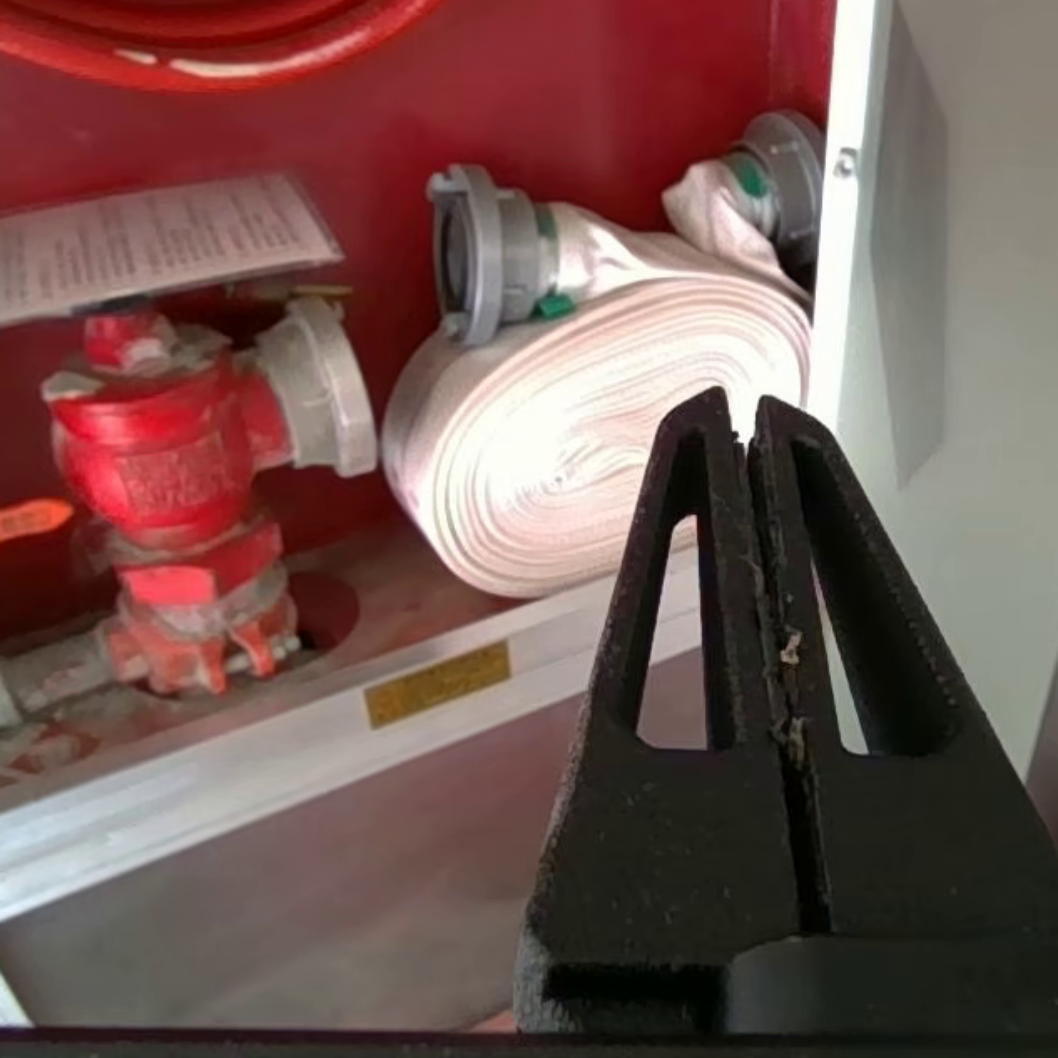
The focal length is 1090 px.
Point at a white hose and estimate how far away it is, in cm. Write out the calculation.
Location: (523, 417)
Endpoints: (422, 530), (754, 232)
Size in the image = √((754 - 422)² + (530 - 232)²) = 446 px
Actual size ≈ 29.9 cm
Distance from the camera = focal length · actual size / size in the image = 1090 · 29.9 / 446 = 73.1 cm
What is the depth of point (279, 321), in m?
0.663
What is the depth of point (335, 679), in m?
0.669
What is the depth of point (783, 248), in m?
0.774
